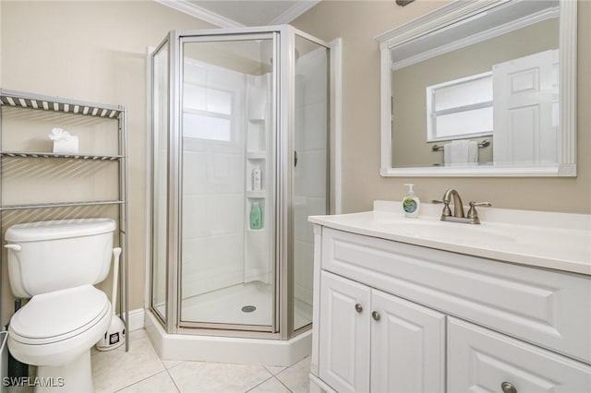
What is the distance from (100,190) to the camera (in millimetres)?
1795

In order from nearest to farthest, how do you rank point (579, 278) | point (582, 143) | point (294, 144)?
point (579, 278), point (582, 143), point (294, 144)

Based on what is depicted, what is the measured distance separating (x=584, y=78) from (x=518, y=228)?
584 mm

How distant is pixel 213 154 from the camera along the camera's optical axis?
1.88 metres

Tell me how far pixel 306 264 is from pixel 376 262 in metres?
0.76

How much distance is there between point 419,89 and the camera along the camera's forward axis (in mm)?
1503

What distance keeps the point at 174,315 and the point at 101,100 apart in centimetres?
144

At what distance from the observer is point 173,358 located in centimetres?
160

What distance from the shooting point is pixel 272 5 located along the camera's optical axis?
2.15 meters

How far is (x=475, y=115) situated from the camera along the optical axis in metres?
1.29

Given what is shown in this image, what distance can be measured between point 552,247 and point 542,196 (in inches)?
16.0

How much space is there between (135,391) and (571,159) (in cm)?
213

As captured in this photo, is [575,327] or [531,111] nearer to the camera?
[575,327]

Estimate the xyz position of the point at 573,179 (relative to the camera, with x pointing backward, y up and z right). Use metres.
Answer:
(-1.03, 0.06, 1.03)

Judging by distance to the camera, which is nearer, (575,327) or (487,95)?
(575,327)

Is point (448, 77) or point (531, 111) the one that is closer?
point (531, 111)

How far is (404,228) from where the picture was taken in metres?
1.19

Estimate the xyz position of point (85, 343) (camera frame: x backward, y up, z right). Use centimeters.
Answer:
(-117, -62, -88)

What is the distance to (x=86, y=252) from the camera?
60.3 inches

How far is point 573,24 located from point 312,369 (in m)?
1.73

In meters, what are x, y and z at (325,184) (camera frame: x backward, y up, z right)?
(-1.88, 0.08, 0.20)

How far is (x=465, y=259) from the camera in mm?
803

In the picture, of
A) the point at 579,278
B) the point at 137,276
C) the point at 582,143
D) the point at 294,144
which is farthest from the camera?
the point at 137,276
